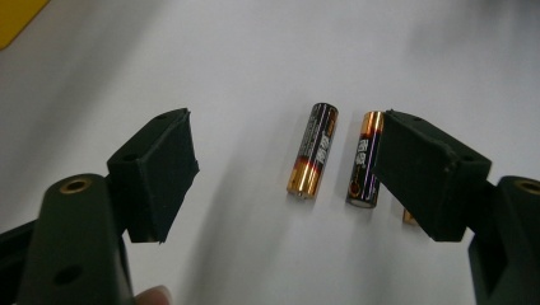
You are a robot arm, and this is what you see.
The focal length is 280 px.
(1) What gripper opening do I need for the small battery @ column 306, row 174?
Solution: ~1.4 cm
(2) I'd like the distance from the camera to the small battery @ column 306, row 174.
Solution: ~13.2 cm
